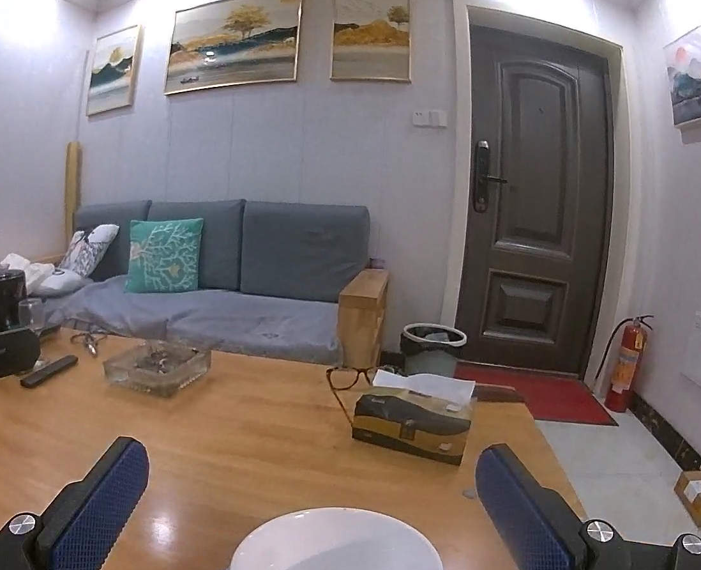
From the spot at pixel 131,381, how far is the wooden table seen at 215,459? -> The distance from the spot at pixel 131,381 to the wooden table seen at 215,459 is 0.26 metres.
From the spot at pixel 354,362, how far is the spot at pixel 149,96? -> The distance from the spot at pixel 354,362 to the spot at pixel 149,96 is 1.98 metres.
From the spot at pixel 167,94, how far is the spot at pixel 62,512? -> The distance from the spot at pixel 167,94 to the spot at pixel 62,512 is 2.41 metres.
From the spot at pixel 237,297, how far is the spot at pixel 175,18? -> The distance from the spot at pixel 237,297 to the spot at pixel 175,18 is 1.81 metres.
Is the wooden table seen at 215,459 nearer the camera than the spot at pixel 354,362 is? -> yes
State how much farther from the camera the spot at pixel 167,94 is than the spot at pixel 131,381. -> How much farther the spot at pixel 167,94 is than the spot at pixel 131,381 from the camera: 1.34 metres.
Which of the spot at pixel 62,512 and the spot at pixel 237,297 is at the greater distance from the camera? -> Of the spot at pixel 62,512 and the spot at pixel 237,297, the more distant from the viewpoint is the spot at pixel 237,297.
